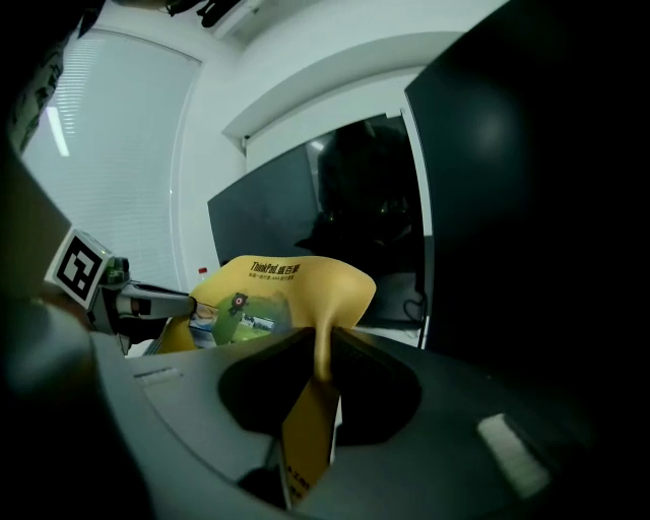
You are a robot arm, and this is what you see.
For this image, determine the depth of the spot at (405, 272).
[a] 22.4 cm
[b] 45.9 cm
a
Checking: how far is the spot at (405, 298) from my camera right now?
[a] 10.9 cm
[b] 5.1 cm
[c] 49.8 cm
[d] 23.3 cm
d
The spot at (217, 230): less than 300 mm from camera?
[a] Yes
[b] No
b
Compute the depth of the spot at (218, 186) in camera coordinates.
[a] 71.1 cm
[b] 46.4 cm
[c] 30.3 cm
a
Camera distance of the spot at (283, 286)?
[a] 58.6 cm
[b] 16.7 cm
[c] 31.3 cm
b
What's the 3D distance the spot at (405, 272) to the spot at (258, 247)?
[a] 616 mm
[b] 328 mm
b
